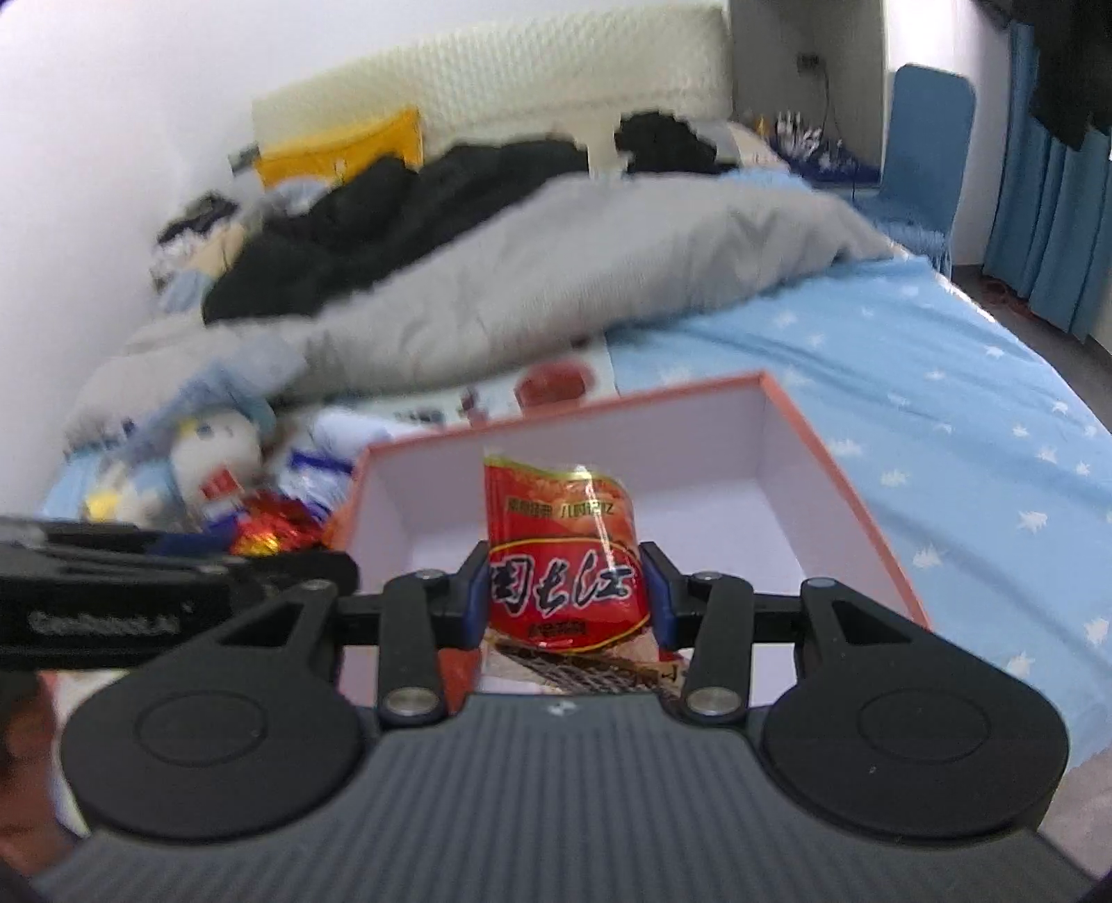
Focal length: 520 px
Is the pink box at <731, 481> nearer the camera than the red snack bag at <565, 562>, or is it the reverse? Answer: red snack bag
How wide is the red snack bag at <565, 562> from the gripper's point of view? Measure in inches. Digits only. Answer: 1.4
